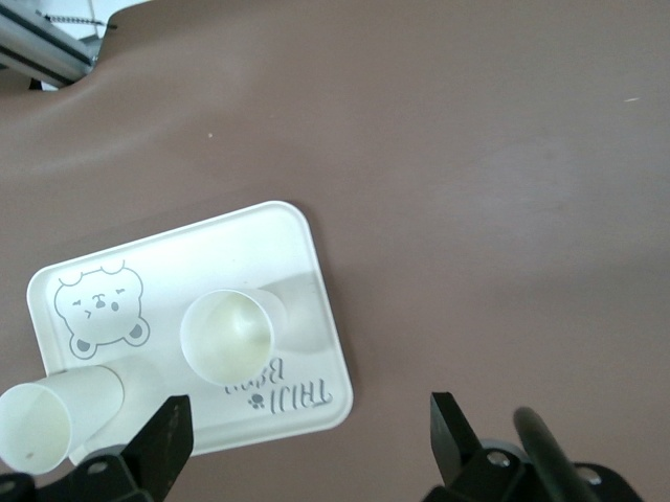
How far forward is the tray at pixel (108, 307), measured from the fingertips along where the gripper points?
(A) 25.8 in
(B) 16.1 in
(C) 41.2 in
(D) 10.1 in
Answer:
(D)
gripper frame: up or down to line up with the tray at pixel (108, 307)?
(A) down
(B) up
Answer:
(A)
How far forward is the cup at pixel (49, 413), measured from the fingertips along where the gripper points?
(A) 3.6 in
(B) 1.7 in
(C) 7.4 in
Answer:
(C)
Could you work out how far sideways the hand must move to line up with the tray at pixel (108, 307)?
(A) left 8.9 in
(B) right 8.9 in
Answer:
(A)
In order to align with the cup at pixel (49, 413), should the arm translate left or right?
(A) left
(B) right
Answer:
(A)
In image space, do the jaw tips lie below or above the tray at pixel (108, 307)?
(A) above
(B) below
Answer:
(B)
